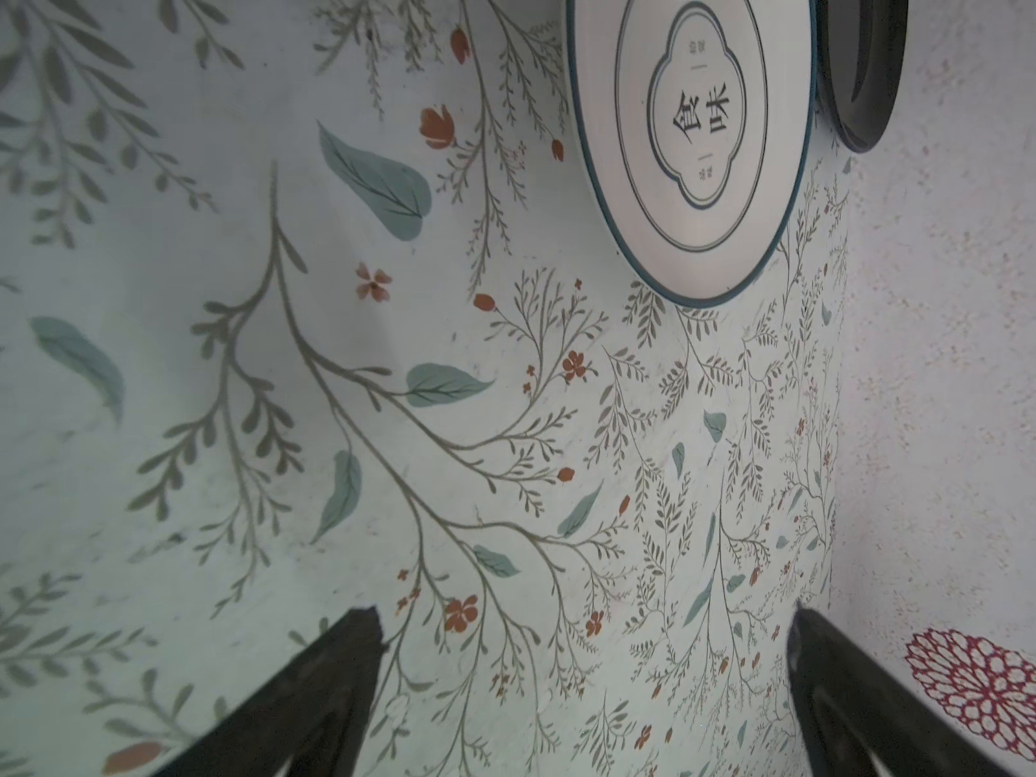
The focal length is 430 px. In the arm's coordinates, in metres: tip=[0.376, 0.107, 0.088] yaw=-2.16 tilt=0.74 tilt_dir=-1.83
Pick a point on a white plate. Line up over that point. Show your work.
White plate: at (697, 141)
Where the gripper would land: (424, 491)
Offset right in the picture ~ 0.144 m
Offset up in the picture ~ 0.129 m
Picture right, in the arm's axes = (cos(yaw), sin(yaw)) = (cos(-2.16), sin(-2.16)) = (-0.556, -0.831)
Picture up, in the arm's axes = (-sin(yaw), cos(yaw)) = (0.831, -0.556)
Move = offset right * picture right + offset up * picture up = 0.144 * (-0.556, -0.831) + 0.129 * (0.831, -0.556) = (0.027, -0.191) m
Target = tip + move = (0.376, 0.107) + (0.027, -0.191) = (0.403, -0.084) m
Length of the move = sqrt(0.027**2 + (-0.191)**2) = 0.193 m
Lined up to begin with (within 0.02 m)? 0.193 >= 0.02, so no
